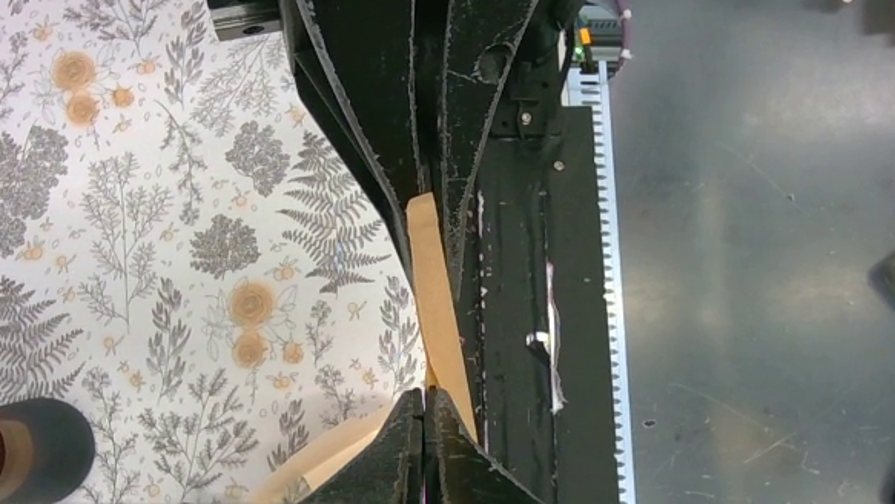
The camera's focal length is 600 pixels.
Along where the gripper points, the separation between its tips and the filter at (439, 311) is 1.9 cm.
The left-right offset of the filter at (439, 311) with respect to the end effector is 0.4 cm right.
